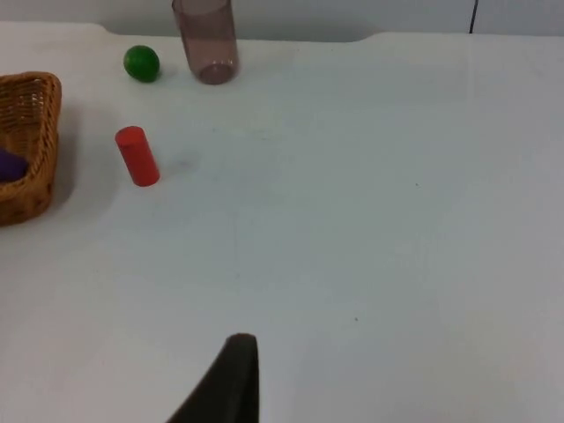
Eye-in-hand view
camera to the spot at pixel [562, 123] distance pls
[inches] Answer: approx. 22.9 inches
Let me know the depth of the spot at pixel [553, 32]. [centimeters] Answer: approx. 69.9 centimeters
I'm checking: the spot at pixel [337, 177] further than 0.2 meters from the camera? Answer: yes
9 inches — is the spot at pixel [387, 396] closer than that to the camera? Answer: no
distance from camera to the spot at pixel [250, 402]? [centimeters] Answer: approx. 9.7 centimeters
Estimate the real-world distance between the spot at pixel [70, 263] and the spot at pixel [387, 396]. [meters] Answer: approx. 0.311 meters
